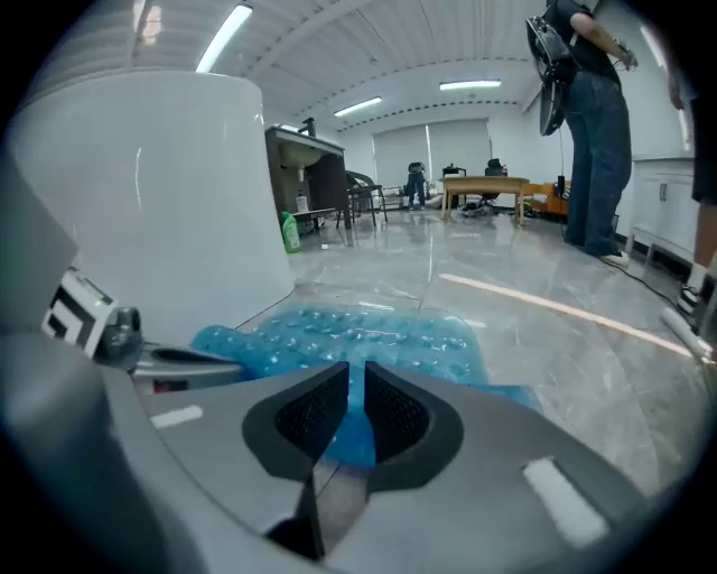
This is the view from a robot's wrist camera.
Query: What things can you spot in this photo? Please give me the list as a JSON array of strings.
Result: ["gripper", "blue bumpy mat", "large white curved object", "green bottle", "sink", "faucet", "chair", "wooden table", "white cabinet", "ceiling lights", "people", "black-and-white marker"]
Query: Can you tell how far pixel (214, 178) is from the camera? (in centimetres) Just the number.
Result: 24.7
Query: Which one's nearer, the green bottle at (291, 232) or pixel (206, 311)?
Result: pixel (206, 311)
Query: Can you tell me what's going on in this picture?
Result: A gripper is held low over a blue, bumpy, see-through mat on a shiny grey floor, in a bright room with tables, chairs and a few people standing around.
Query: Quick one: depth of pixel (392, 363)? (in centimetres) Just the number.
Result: 21.3
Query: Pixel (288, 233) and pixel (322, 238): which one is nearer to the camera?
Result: pixel (288, 233)
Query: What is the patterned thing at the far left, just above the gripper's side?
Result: A black-and-white square marker
